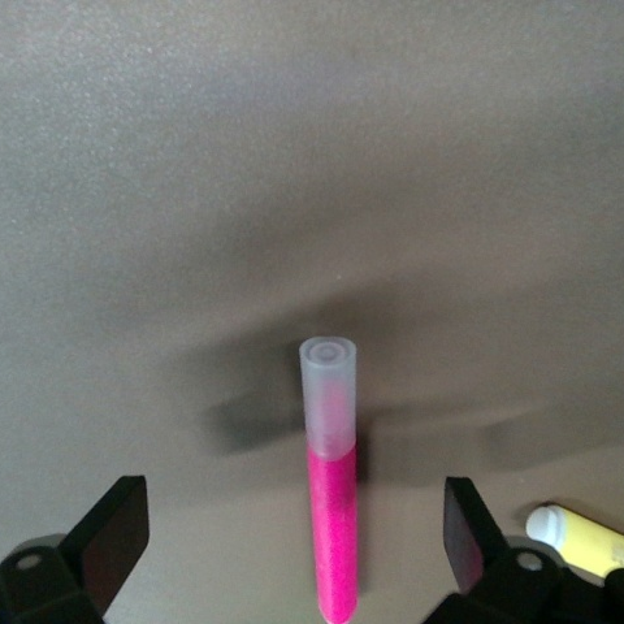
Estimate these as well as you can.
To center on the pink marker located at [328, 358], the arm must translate right.
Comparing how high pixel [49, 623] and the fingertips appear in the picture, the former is lower.
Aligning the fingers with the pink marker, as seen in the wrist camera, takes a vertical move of 2.1 in up.
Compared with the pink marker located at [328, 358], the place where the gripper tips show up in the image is lower.
